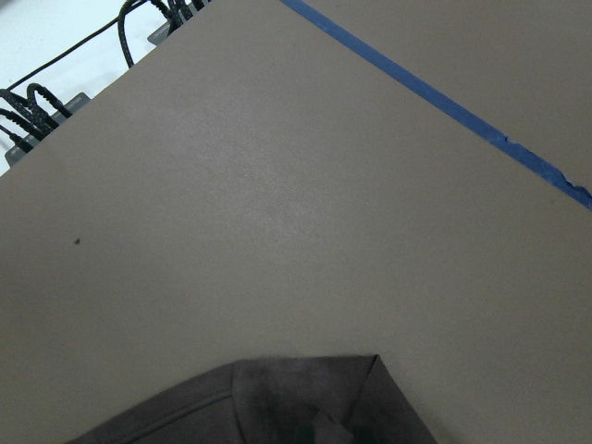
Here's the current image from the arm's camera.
camera depth of the point at (71, 161) - 28.1 centimetres
greater camera distance (the point at (295, 424), the point at (484, 118)) - the point at (484, 118)
distance to the point at (133, 124) minus distance to the point at (373, 335) - 6.6 centimetres
the point at (218, 164) z-depth - 26.8 centimetres
estimated 3D distance, the point at (133, 124) to the point at (218, 164) - 6.9 centimetres
Euclidean the point at (86, 377)–the point at (71, 161) - 13.8 centimetres
range to the point at (86, 377) - 22.9 centimetres
the point at (484, 118) distance from the point at (373, 335) - 14.7 centimetres
